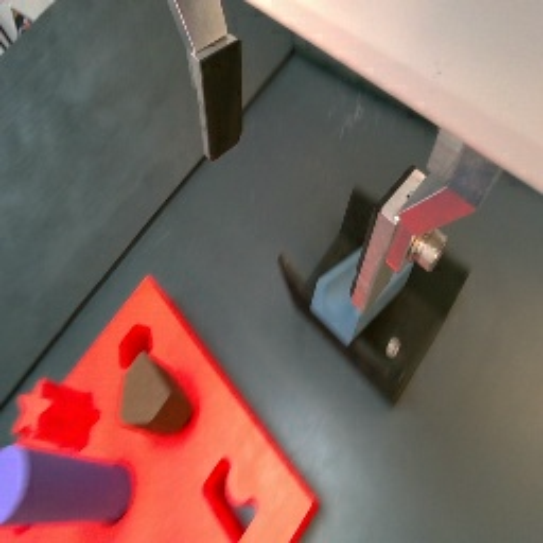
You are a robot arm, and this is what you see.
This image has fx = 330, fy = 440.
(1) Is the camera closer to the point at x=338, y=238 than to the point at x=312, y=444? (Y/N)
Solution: N
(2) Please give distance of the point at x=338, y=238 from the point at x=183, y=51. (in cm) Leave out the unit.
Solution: 27.2
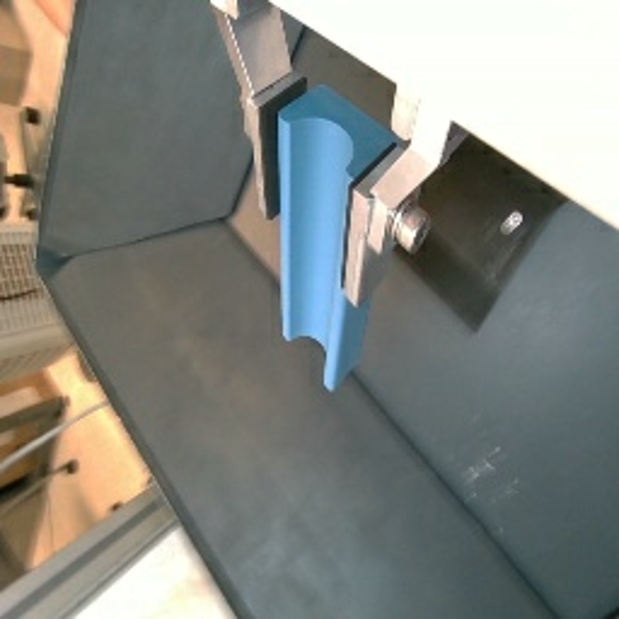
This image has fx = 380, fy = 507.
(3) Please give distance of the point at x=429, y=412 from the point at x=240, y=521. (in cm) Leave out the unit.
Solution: 21.0
